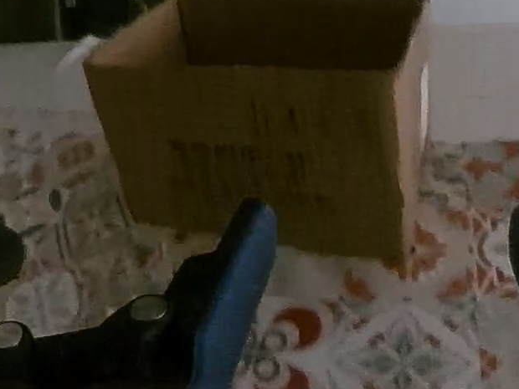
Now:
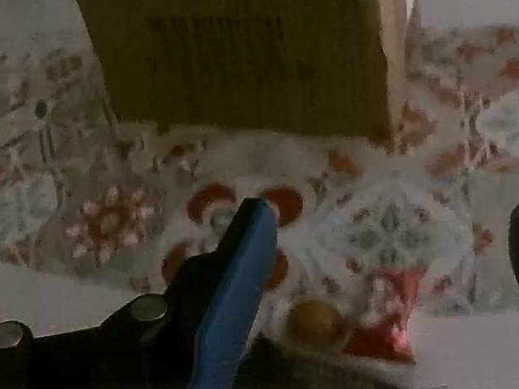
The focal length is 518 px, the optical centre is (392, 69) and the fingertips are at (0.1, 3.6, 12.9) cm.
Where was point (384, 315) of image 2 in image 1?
out of view
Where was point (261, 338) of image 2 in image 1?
out of view
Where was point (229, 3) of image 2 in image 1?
[252, 137]
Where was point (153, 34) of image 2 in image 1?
[174, 154]
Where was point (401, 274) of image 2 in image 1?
out of view
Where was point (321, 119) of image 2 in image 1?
[338, 242]
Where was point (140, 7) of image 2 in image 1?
[160, 129]
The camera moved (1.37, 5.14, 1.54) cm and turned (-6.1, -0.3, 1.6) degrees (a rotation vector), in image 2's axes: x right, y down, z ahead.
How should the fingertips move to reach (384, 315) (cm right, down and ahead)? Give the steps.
Match in image 1: out of view, so can't triangulate
Depth ≈ 21.0 cm
Right of the camera ≈ -0.4 cm
Down from the camera ≈ 10.9 cm
From the fingertips = (right, down, depth) − fingertips = (-0.4, 10.9, 21.0) − (0.1, 3.6, 12.9) = (-0.5, 7.3, 8.1) cm
Between the fingers? no
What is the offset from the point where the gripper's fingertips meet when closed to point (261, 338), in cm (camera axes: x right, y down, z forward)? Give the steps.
Match in image 1: out of view, so can't triangulate
Depth ≈ 21.1 cm
Right of the camera ≈ -6.1 cm
Down from the camera ≈ 12.5 cm
From the fingertips = (right, down, depth) − fingertips = (-6.1, 12.5, 21.1) − (0.1, 3.6, 12.9) = (-6.2, 8.9, 8.2) cm
Between the fingers? no
